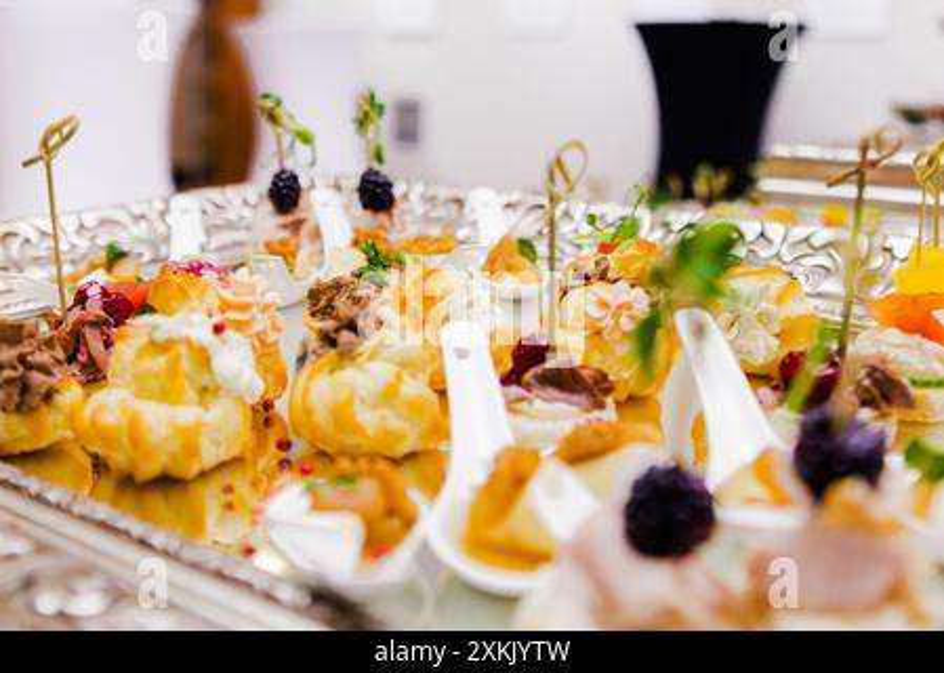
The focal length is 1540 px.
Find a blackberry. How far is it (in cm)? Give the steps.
Position in the image: (837, 451)
Opposite edges: (795, 451), (884, 451)
Apparent size = 884 - 795 = 89 px
Real size ≈ 2.2 cm
Depth = focal length · real size / apparent size = 1540 · 2.2 / 89 = 38.1 cm
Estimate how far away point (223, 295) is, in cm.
51.0
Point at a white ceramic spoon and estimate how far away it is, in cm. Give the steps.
Position in the image: (478, 461)
Opposite edges: (459, 322), (520, 594)
Apparent size = √((520 - 459)² + (594 - 322)²) = 279 px
Real size ≈ 7.8 cm
Depth = focal length · real size / apparent size = 1540 · 7.8 / 279 = 43.1 cm
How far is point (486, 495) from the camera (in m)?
0.40
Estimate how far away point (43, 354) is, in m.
0.47
